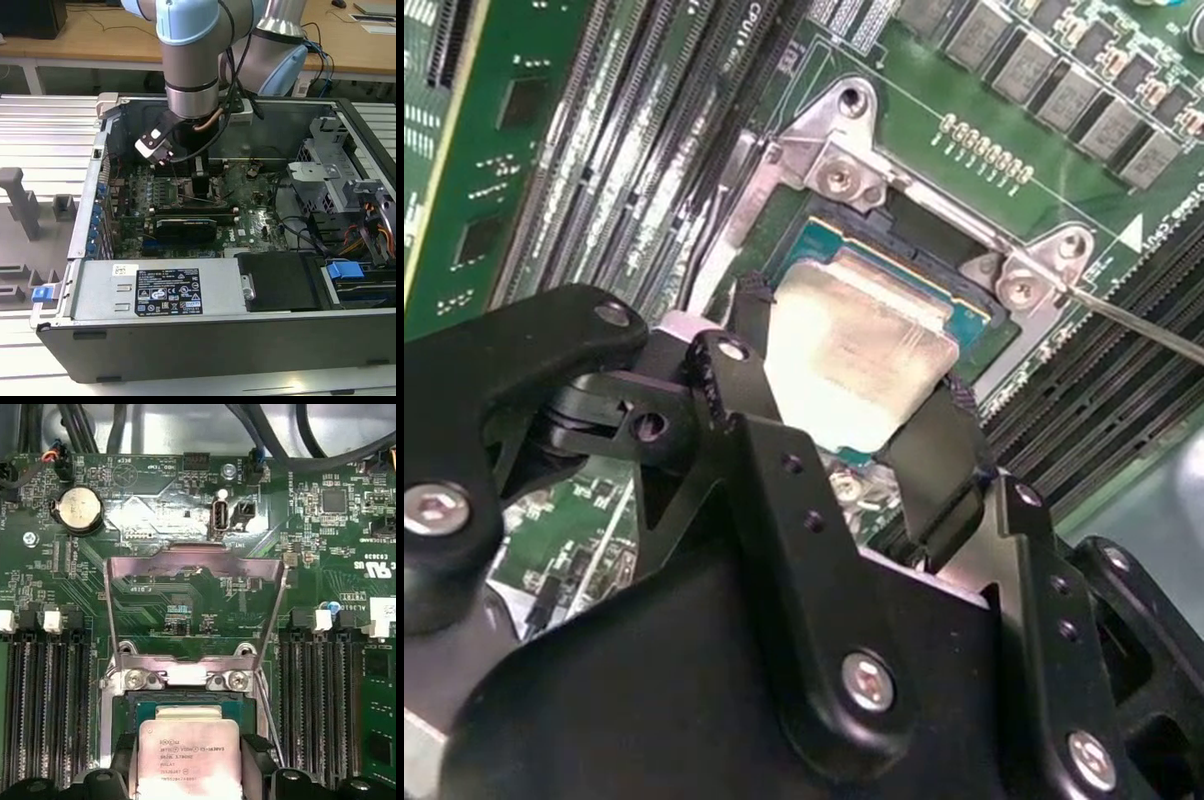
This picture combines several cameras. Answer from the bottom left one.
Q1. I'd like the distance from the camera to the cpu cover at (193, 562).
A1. ~17.1 centimeters.

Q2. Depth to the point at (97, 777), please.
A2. ~10.5 centimeters.

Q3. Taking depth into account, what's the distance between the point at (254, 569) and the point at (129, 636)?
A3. ~6.7 centimeters.

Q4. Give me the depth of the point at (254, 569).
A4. ~17.6 centimeters.

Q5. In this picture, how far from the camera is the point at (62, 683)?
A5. ~16.0 centimeters.

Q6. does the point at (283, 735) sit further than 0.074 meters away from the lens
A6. Yep.

